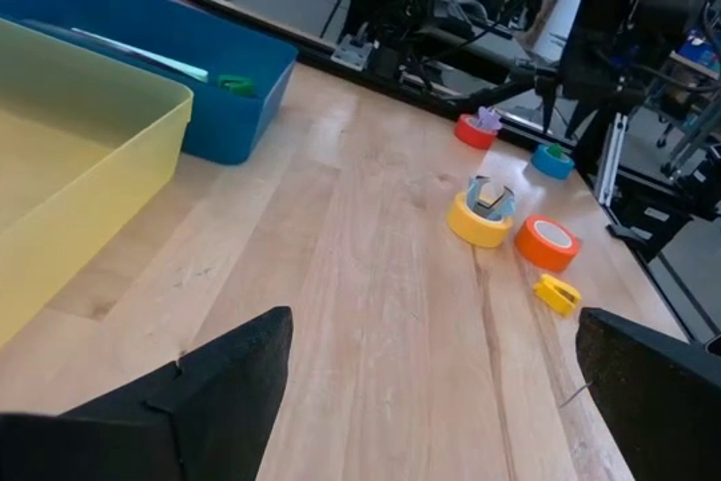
1. Should you shift left or right to be lined up with the orange roll @ (545, 242)?
right
2. What is the fingertip distance to the yellow tape @ (481, 231)? A rough figure will do. Don't use digits.
thirty-one centimetres
3. How much does the wrist need to advance for the fingertips to be even with the orange roll @ (545, 242)? A rough figure will do. Don't use digits.
thirty centimetres
